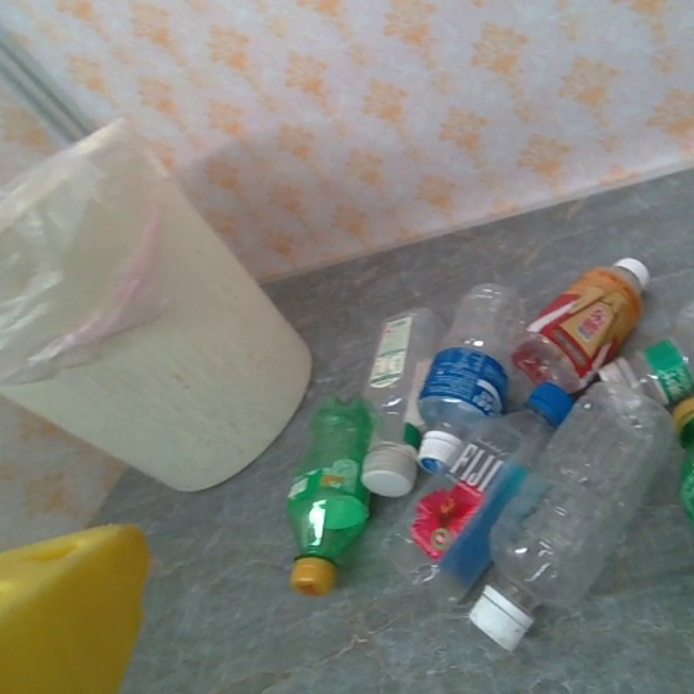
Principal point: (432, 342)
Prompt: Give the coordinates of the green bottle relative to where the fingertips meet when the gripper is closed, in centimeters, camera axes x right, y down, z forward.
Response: (-7.9, 7.5, 32.1)

